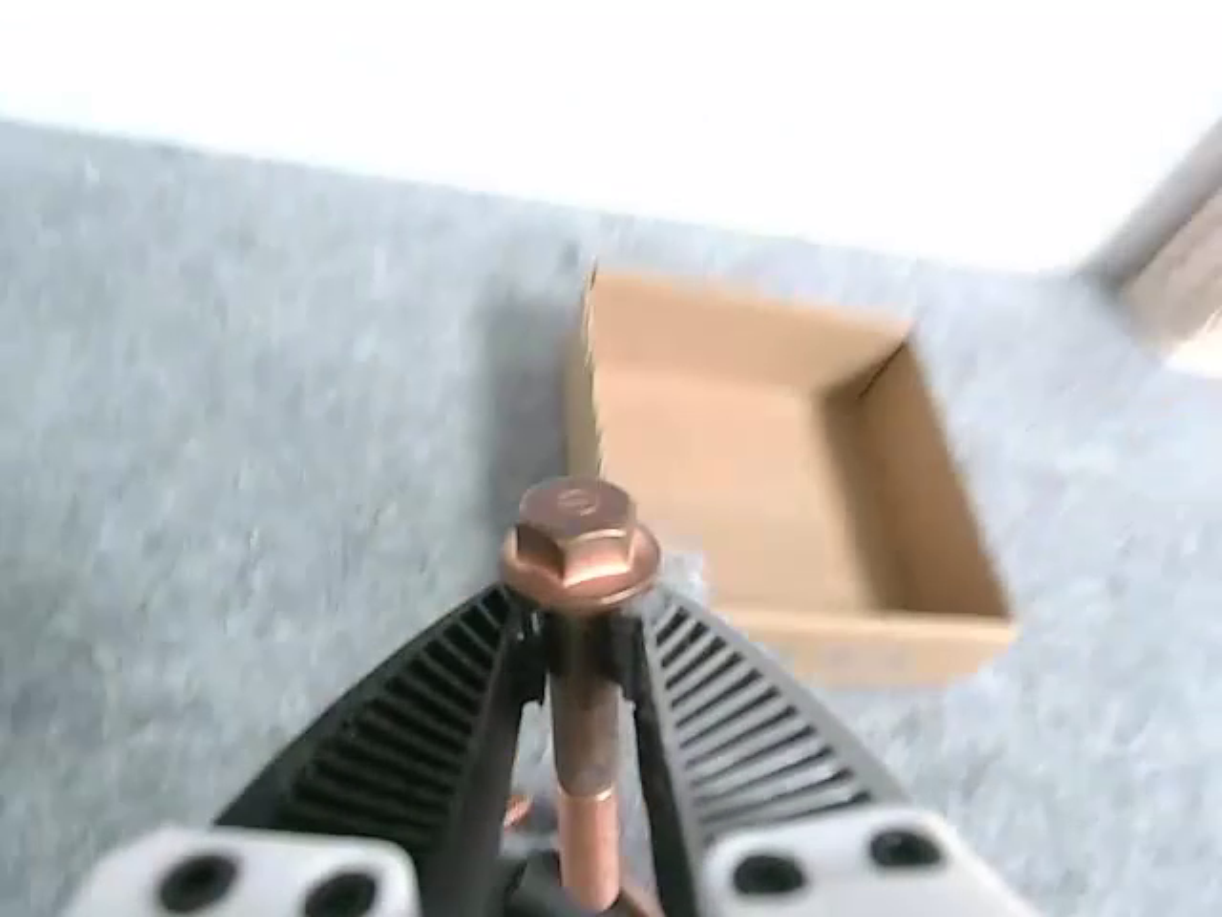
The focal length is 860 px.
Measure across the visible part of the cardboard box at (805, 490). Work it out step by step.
True size ≈ 16.4 cm
Edge pixels: (569, 445), (974, 523)
Size in pixels = √((974 − 569)² + (523 − 445)²) = 412 px
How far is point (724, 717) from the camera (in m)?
0.092
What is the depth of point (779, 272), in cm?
47.0
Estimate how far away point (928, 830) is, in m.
0.074
